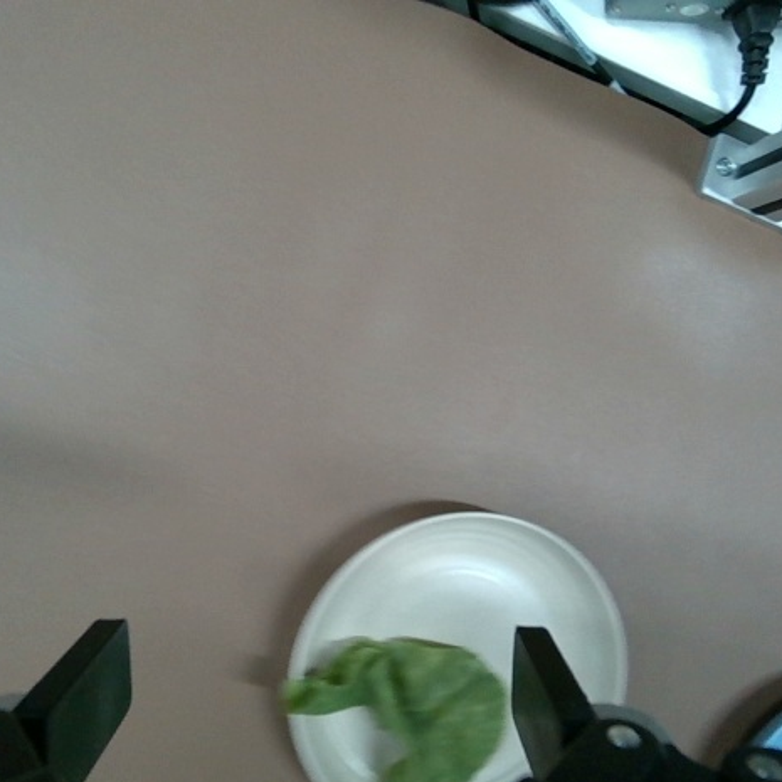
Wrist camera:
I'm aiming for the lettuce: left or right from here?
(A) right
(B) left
(A)
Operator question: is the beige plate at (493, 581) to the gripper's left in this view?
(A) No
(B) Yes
(A)
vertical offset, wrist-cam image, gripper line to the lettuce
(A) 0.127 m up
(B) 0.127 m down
(B)
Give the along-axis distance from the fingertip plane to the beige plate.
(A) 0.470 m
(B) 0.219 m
(B)
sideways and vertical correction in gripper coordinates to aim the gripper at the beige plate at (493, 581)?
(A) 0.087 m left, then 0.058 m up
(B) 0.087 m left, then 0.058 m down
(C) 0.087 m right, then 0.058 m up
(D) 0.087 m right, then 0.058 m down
(D)
